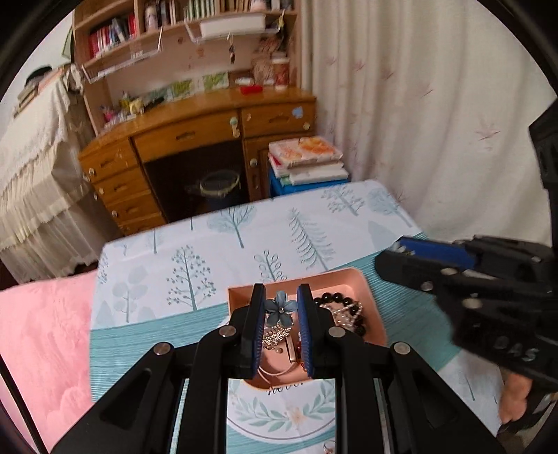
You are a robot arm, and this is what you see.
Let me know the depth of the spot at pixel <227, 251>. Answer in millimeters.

357 mm

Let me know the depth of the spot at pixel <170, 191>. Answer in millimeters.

1129 mm

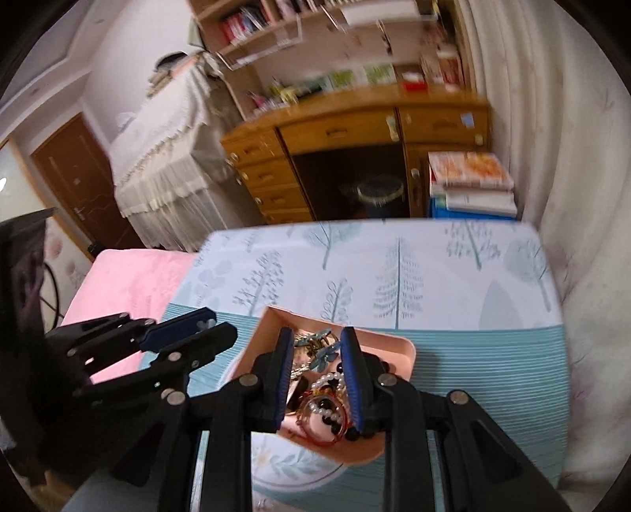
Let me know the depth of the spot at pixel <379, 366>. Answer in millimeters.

89 mm

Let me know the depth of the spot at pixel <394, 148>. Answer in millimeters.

897 mm

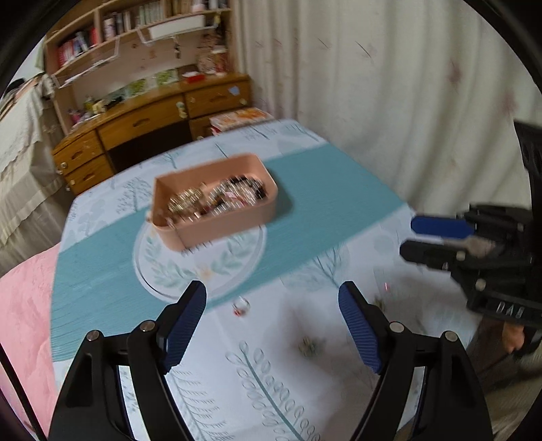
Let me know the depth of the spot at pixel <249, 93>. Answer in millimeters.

940 mm

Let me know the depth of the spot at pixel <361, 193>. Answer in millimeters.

333 mm

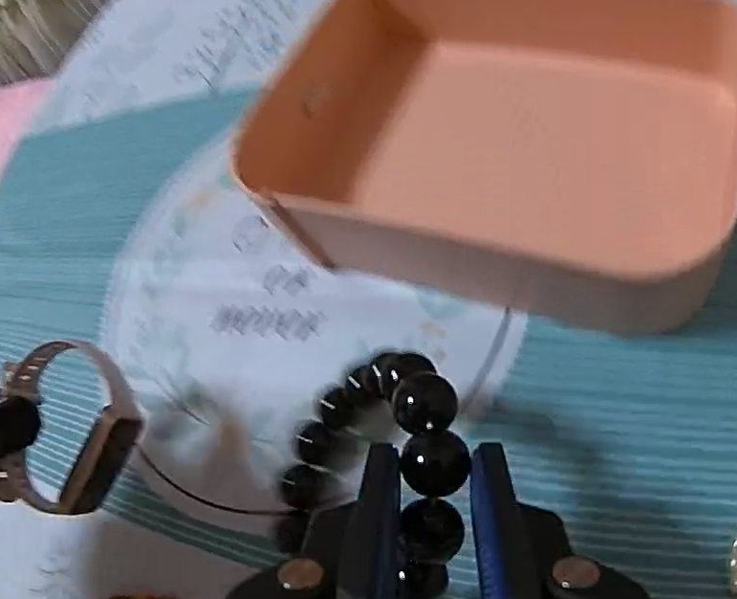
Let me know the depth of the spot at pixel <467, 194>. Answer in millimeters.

224 mm

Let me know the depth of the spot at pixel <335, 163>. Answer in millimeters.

250 mm

